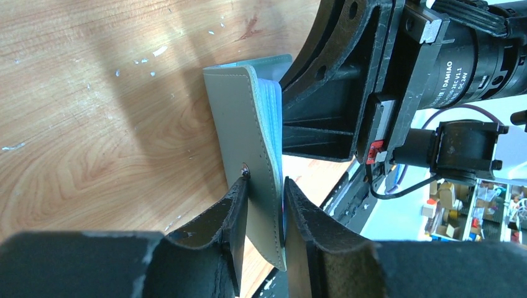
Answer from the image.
Question: Moving forward 3 centimeters along where it's aimed, does the hand stay short of the stitched cover @ x=245, y=124? (Y/N)
Answer: N

Question: Sideways adjustment for the stitched cover @ x=245, y=124? No need to be exact.
Answer: left: 1 centimeter

